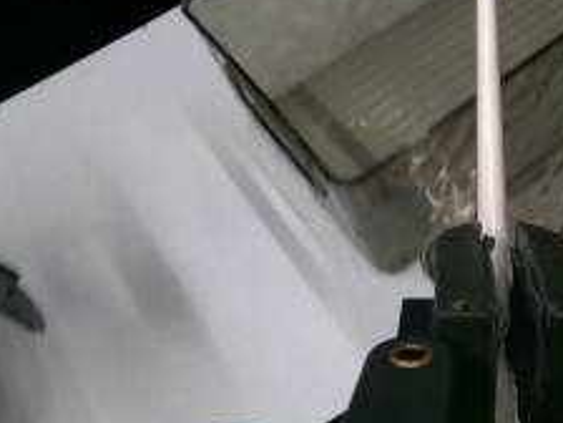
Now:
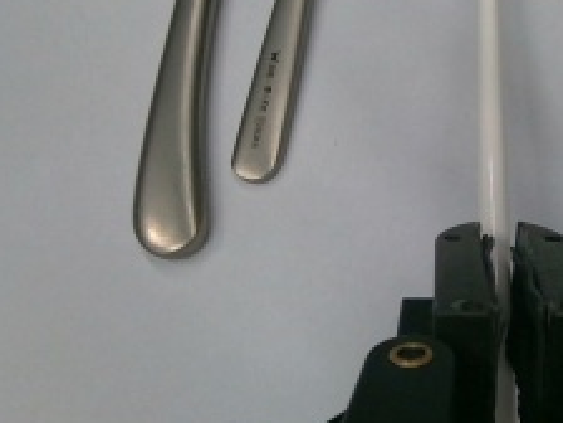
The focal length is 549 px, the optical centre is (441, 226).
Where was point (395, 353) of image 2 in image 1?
on the gripper
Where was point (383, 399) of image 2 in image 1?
on the gripper
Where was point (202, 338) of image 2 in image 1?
out of view
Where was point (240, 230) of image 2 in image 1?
out of view
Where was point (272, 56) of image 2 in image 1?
out of view
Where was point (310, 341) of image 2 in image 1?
out of view
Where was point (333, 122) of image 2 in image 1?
out of view
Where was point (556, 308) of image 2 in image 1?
on the gripper
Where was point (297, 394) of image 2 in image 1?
out of view
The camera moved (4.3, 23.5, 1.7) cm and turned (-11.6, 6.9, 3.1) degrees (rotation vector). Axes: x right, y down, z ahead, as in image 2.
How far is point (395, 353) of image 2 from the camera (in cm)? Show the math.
Same point in image 1: it moves with the camera, so can't triangulate
Estimated depth ≈ 7.0 cm
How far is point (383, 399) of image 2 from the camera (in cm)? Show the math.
Same point in image 1: it moves with the camera, so can't triangulate
Estimated depth ≈ 6.1 cm
